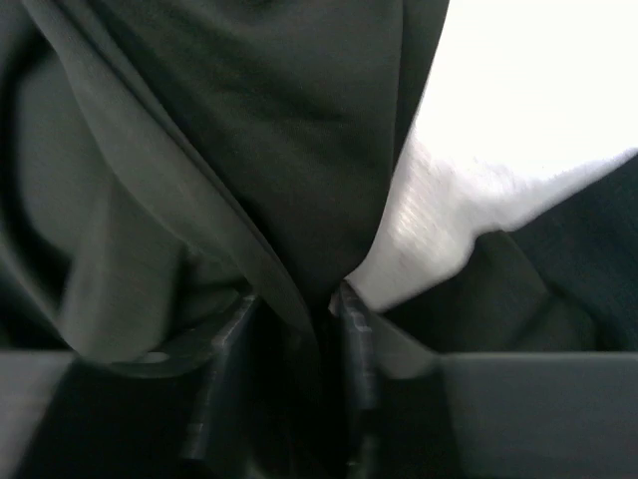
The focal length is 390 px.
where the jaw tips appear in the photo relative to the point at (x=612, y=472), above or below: Above.
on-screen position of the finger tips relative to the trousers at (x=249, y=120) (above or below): Below.
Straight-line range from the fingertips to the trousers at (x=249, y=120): 6.4 cm.
